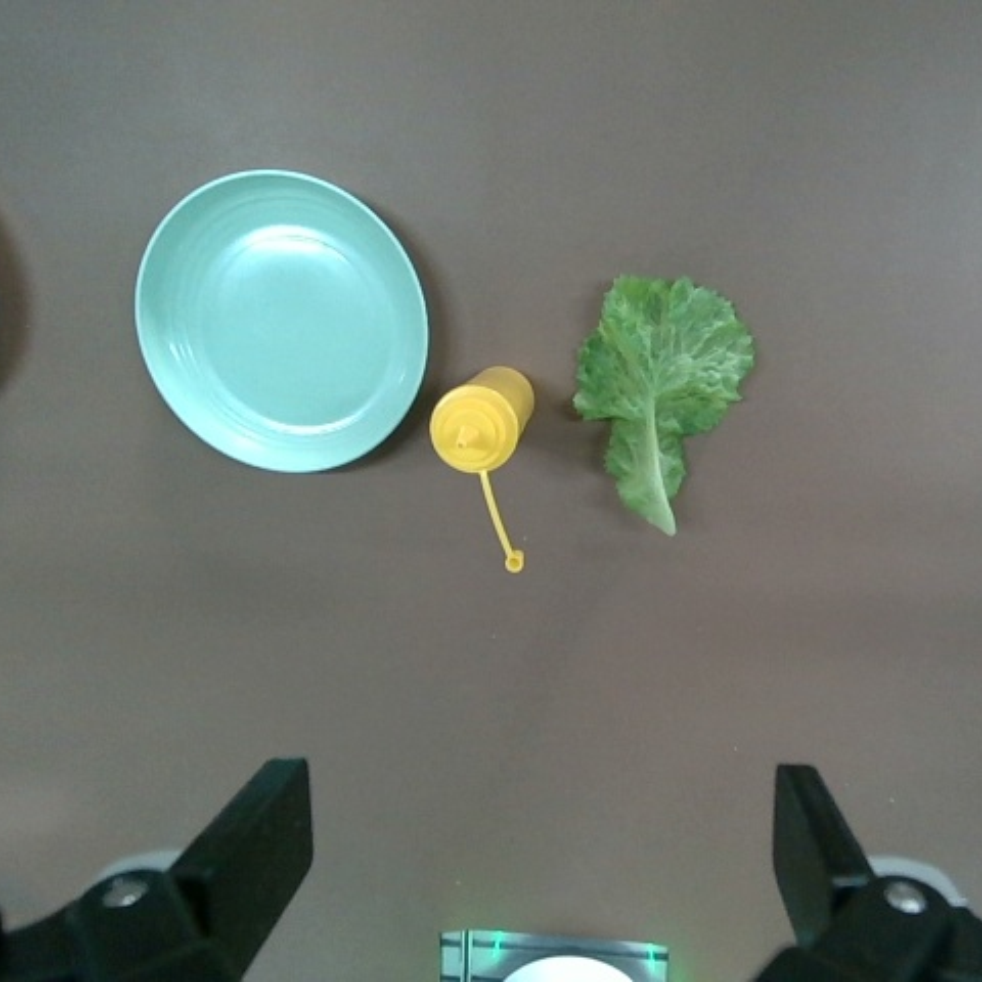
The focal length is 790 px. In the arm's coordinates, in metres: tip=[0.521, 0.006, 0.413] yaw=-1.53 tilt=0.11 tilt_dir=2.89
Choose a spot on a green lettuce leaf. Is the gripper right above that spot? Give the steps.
Green lettuce leaf: at (667, 356)
Where the gripper would land: (600, 447)
Error right in the image ≈ 0.047 m
Error up in the image ≈ 0.065 m
Image right, in the arm's axes = (cos(yaw), sin(yaw)) = (cos(-1.53), sin(-1.53)) = (0.041, -0.999)
Image up, in the arm's axes = (-sin(yaw), cos(yaw)) = (0.999, 0.041)
Move = error right · image right + error up · image up = 0.047 · (0.041, -0.999) + 0.065 · (0.999, 0.041) = (0.067, -0.044) m
Goal = tip + move = (0.521, 0.006) + (0.067, -0.044) = (0.588, -0.038) m
Length of the move = √(0.067² + (-0.044)²) = 0.080 m
Lined up (within 0.02 m)? 0.080 ≥ 0.02, so no
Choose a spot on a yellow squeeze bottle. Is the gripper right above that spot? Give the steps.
Yellow squeeze bottle: at (481, 418)
Where the gripper would land: (600, 447)
Error right in the image ≈ -0.057 m
Error up in the image ≈ 0.041 m
Image right, in the arm's axes = (cos(yaw), sin(yaw)) = (cos(-1.53), sin(-1.53)) = (0.041, -0.999)
Image up, in the arm's axes = (-sin(yaw), cos(yaw)) = (0.999, 0.041)
Move = error right · image right + error up · image up = -0.057 · (0.041, -0.999) + 0.041 · (0.999, 0.041) = (0.039, 0.059) m
Goal = tip + move = (0.521, 0.006) + (0.039, 0.059) = (0.560, 0.065) m
Length of the move = √(0.039² + 0.059²) = 0.071 m
Lined up (within 0.02 m)? 0.071 ≥ 0.02, so no
